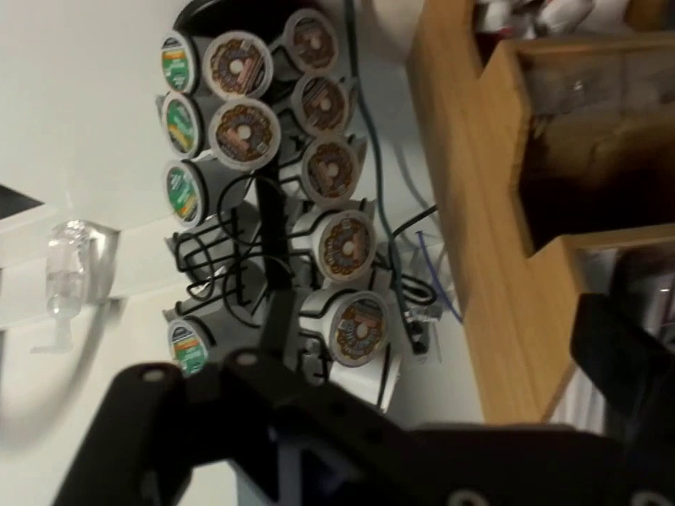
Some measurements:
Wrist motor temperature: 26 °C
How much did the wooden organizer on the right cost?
The photo doesn't show a price, so I can't tell what it cost.
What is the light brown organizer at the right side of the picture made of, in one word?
Wood
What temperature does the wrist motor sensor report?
The wrist motor sensor reports 26 °C.
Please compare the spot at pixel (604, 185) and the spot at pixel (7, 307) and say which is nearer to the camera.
spot at pixel (604, 185)
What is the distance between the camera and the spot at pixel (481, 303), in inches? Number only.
16.2
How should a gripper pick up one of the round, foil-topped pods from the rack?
Grip it gently by its rim or sides so the foil lid isn't punctured and the cup isn't crushed.
